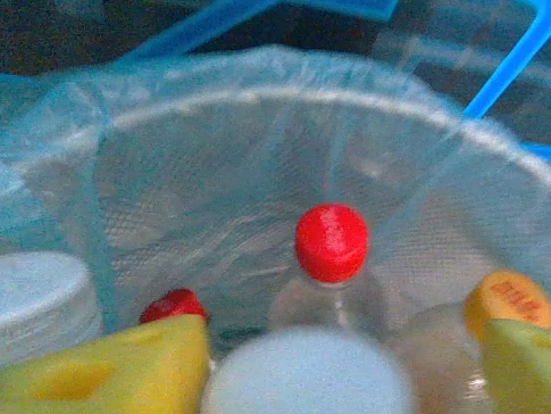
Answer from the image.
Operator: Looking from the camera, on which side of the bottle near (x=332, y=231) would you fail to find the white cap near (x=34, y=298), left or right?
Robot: Right
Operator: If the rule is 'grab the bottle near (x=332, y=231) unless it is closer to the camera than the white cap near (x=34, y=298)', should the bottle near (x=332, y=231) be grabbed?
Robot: Yes
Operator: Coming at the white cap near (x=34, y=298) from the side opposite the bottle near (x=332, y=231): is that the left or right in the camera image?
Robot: Left
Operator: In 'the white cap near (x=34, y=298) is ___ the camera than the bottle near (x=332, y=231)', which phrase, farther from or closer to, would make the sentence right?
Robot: Closer to
